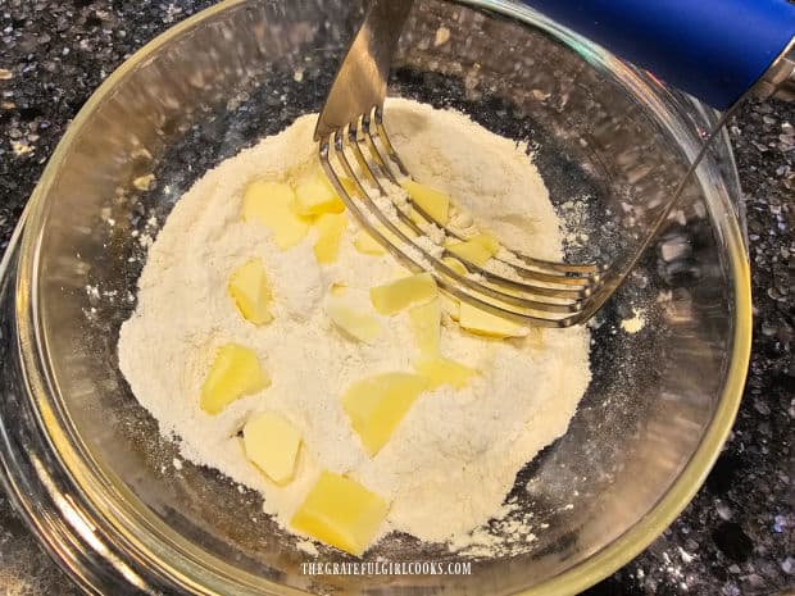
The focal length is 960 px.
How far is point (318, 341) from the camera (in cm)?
30.0
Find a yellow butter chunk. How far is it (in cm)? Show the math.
Position in the image: (340, 513)
Edges: (301, 504), (382, 522)
Size in pixels = √((382 − 301)² + (522 − 504)²) = 83 px
Real size ≈ 2.4 cm
Depth = focal length × real size ÷ size in pixels = 960 × 2.4 ÷ 83 = 27.8 cm
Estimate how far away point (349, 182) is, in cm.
32.0
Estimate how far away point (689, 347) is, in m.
0.299
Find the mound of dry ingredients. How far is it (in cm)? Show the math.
Position in the image: (323, 362)
Edges: (139, 285), (581, 392)
Size in pixels = √((581 − 139)² + (392 − 285)²) = 455 px
Real size ≈ 14.2 cm
Depth = focal length × real size ÷ size in pixels = 960 × 14.2 ÷ 455 = 30.0 cm
